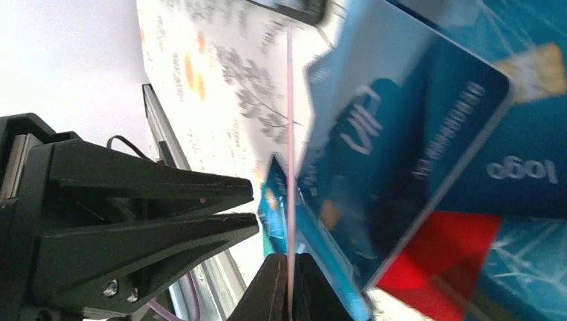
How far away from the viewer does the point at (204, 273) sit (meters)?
Estimated at 0.383 m.
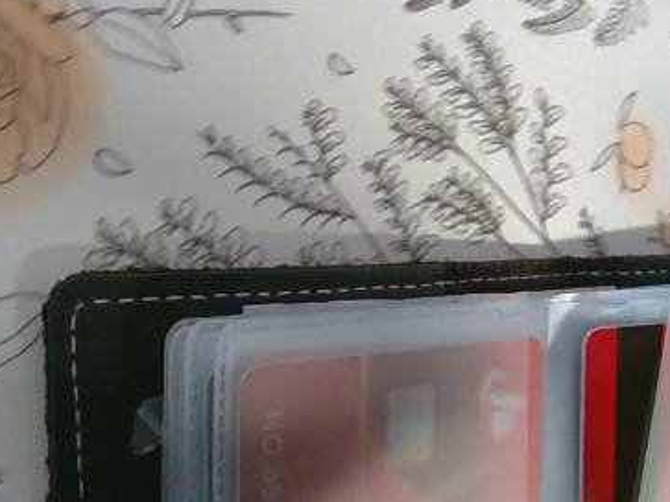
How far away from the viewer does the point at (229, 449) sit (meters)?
Estimated at 0.097 m.
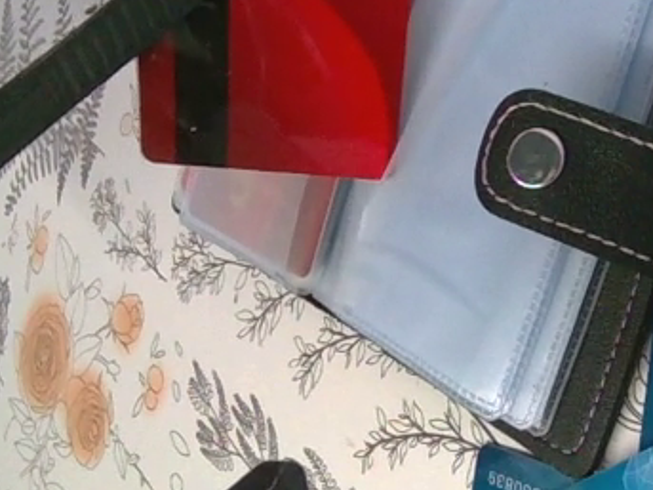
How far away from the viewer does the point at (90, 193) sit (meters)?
Estimated at 0.306 m.
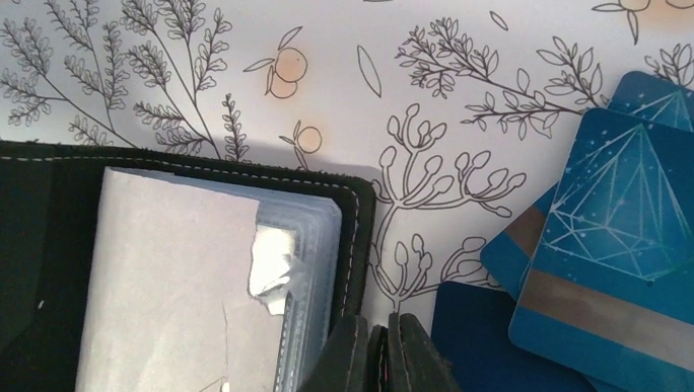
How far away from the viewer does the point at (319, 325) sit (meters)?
Estimated at 0.099 m.
